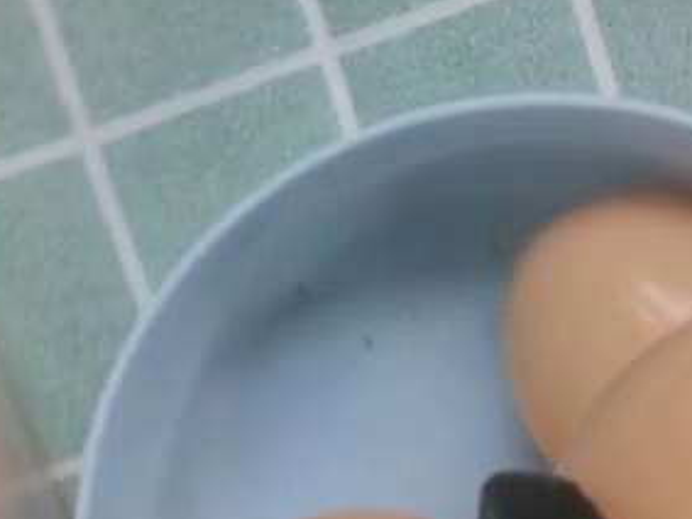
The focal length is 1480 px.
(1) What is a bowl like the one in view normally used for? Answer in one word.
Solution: Holding
(2) What's the camera depth reading for the bowl located at <306, 388> in inches?
Solution: 9.8
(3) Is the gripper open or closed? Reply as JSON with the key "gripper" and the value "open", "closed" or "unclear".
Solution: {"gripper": "unclear"}
(4) How far is point <597, 67> located from the bowl located at <306, 388> in inches?
Solution: 2.8
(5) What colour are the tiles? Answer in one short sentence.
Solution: The tiles are green.
